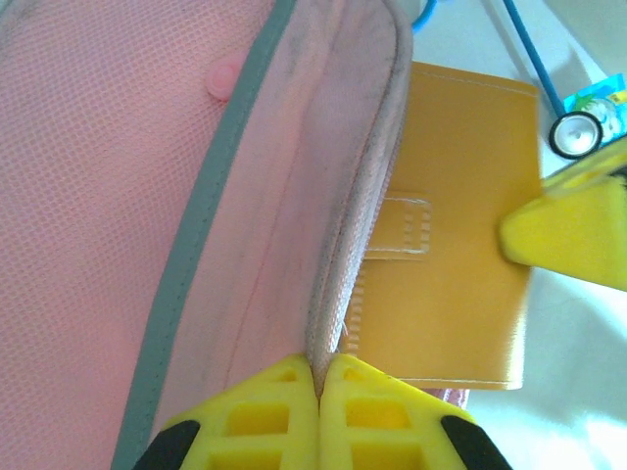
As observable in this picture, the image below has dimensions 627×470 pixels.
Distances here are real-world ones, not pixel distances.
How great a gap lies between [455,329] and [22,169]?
155 millimetres

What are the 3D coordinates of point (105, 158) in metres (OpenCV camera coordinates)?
(-0.073, -0.026, 0.134)

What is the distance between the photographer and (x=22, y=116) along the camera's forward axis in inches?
5.03

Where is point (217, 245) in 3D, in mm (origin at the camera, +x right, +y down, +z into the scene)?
(-33, 4, 130)

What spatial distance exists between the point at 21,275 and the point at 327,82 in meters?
0.120

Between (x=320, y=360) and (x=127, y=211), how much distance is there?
0.302ft

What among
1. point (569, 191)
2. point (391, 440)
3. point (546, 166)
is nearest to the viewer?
point (391, 440)

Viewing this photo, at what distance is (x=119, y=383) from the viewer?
139mm

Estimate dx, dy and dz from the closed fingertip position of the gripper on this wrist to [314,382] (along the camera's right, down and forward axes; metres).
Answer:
(-0.002, -0.004, -0.016)

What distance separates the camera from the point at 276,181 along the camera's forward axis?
0.129m

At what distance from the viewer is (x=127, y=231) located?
13.7 cm

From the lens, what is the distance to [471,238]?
0.433ft

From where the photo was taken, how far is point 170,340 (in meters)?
0.132

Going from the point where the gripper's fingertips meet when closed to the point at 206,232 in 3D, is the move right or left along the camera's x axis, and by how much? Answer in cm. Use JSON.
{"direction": "left", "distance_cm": 3.9}

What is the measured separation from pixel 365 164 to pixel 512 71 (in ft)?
1.231

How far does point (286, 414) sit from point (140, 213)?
98 mm

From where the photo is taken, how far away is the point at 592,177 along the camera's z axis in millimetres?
123

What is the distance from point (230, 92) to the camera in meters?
0.137

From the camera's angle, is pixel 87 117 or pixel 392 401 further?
pixel 87 117

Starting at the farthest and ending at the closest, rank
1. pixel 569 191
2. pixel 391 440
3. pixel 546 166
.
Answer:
1. pixel 546 166
2. pixel 569 191
3. pixel 391 440

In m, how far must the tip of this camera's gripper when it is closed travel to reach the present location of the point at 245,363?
0.036

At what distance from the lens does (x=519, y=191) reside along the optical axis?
136 mm

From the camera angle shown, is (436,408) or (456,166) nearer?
(436,408)

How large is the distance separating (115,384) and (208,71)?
11.8 centimetres

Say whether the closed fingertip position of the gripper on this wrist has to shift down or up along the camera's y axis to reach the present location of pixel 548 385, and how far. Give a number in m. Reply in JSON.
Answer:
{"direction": "down", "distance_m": 0.092}

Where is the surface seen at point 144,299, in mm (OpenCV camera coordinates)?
(-62, 24, 139)
